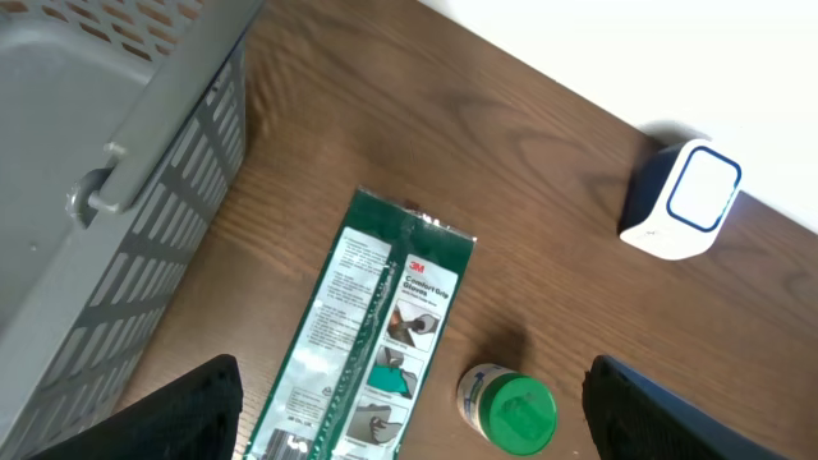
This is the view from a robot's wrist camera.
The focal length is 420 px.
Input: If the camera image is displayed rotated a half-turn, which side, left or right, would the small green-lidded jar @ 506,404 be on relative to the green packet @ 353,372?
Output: left
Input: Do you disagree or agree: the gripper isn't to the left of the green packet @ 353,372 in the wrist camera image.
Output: agree
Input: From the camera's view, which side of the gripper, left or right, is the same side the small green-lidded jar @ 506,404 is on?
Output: right
